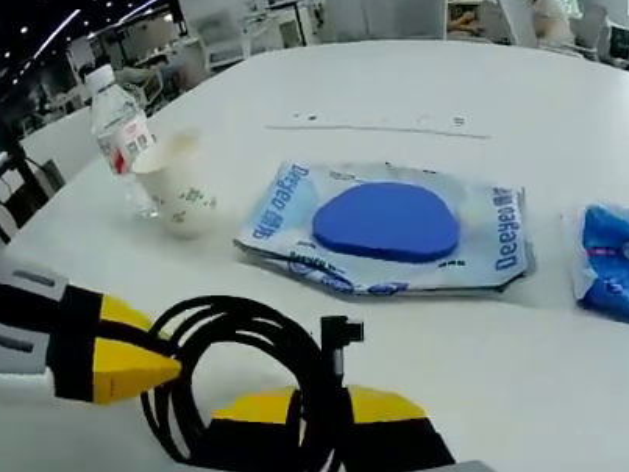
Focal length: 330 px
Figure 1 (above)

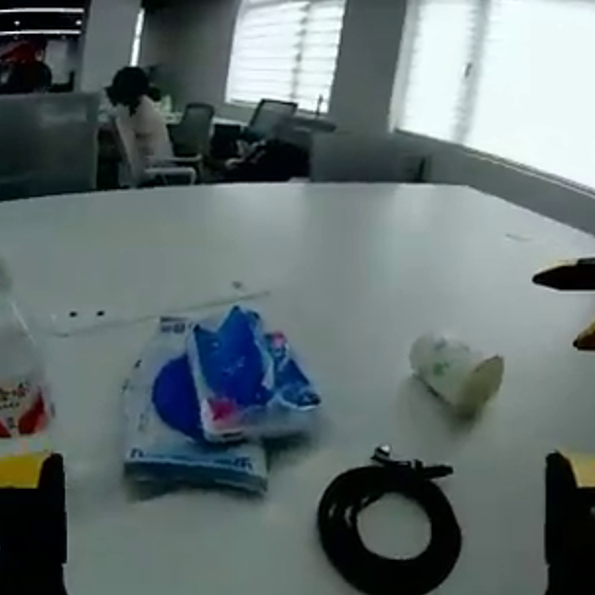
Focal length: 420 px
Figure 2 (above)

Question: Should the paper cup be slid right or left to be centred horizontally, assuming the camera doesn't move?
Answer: left

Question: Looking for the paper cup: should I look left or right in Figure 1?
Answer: left

